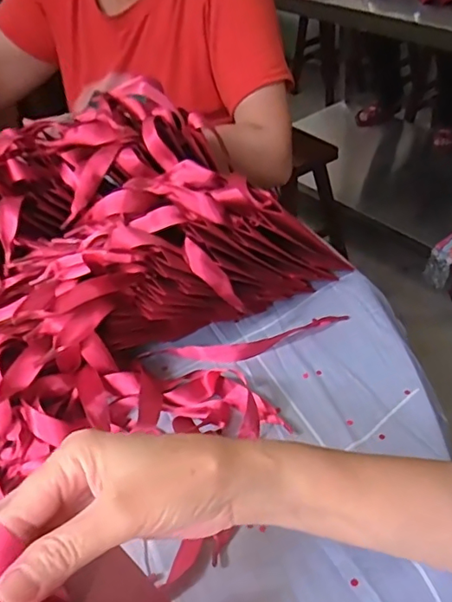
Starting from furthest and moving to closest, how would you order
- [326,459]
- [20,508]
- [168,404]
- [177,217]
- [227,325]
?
[227,325]
[177,217]
[168,404]
[326,459]
[20,508]

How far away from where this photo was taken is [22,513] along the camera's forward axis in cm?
22.0

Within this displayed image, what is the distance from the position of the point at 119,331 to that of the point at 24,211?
0.17m

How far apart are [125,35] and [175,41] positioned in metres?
0.08

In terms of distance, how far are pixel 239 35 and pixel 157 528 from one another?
0.71 meters

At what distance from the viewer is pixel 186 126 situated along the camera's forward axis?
59.8 cm

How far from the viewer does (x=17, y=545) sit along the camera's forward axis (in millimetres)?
213

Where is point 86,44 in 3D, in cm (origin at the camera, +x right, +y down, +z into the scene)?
(-19.9, -36.8, 87.8)

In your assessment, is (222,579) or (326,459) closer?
(326,459)

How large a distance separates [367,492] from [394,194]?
2.19 meters

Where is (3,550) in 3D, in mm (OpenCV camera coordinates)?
(-91, 103, 209)

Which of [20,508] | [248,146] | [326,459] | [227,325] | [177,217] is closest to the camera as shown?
[20,508]

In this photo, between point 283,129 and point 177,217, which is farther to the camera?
point 283,129

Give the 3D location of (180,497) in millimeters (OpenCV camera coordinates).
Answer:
(-20, 87, 219)

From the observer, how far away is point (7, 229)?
52.5 cm

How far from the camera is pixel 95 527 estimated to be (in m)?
0.21

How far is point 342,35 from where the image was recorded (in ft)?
7.85

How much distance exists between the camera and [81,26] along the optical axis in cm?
87.2

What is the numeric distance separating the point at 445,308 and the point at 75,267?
154.9 cm

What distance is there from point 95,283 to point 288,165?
1.370 ft

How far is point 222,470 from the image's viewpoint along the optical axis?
22.8cm

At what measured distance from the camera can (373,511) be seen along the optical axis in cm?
26.1
